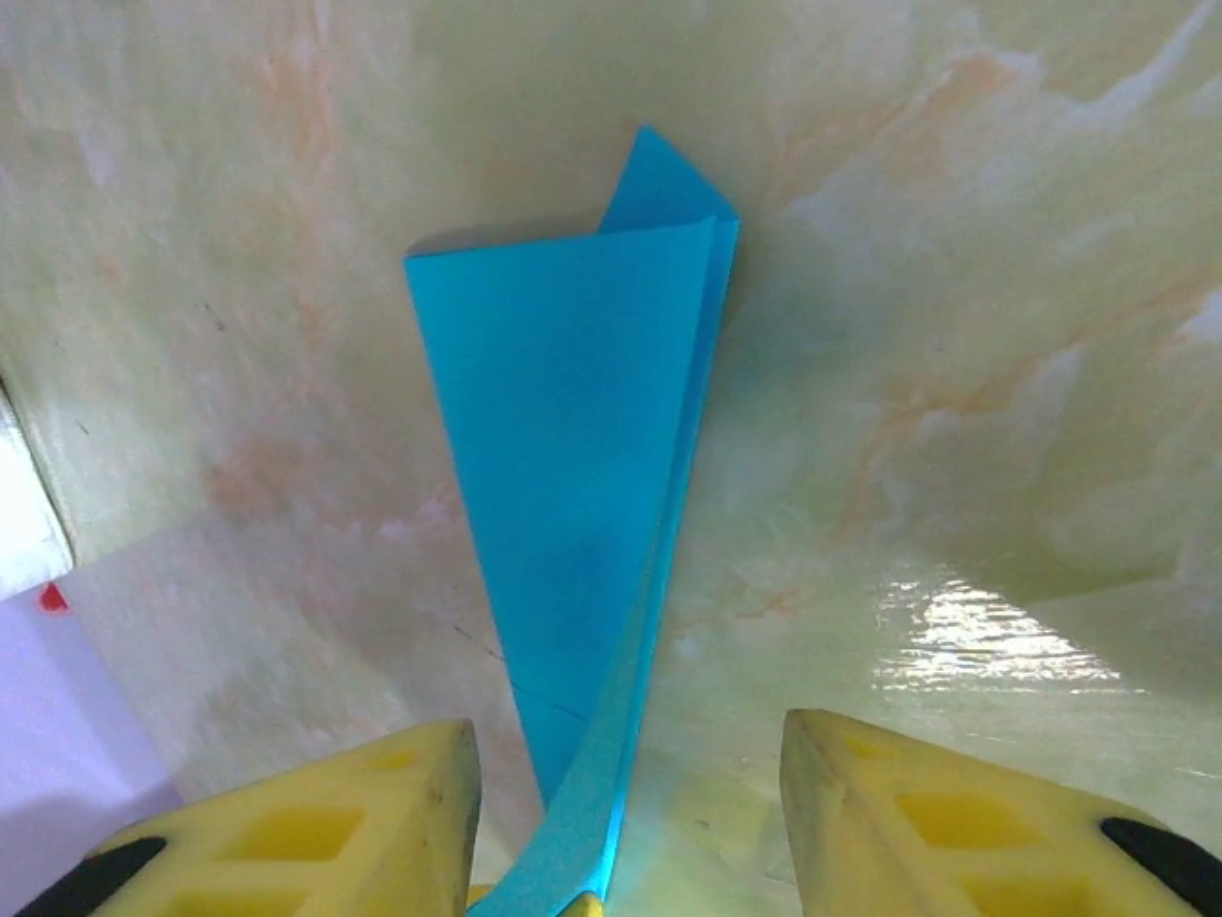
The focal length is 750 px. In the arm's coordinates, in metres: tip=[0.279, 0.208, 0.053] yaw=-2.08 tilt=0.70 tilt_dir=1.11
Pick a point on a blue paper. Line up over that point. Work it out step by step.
Blue paper: pixel (569, 344)
Going straight down, the gripper lands at: (790, 592)
Gap right in the image ≈ -0.043 m
Gap up in the image ≈ 0.036 m
Image right, in the arm's axes = (cos(yaw), sin(yaw)) = (cos(-2.08), sin(-2.08)) = (-0.487, -0.873)
Image up, in the arm's axes = (-sin(yaw), cos(yaw)) = (0.873, -0.487)
Move = gap right × image right + gap up × image up = -0.043 × (-0.487, -0.873) + 0.036 × (0.873, -0.487) = (0.052, 0.020) m
New position = tip + move = (0.279, 0.208) + (0.052, 0.020) = (0.331, 0.228) m
Distance to move = √(0.052² + 0.020²) = 0.056 m
Lined up to begin with (within 0.02 m)? 0.056 ≥ 0.02, so no
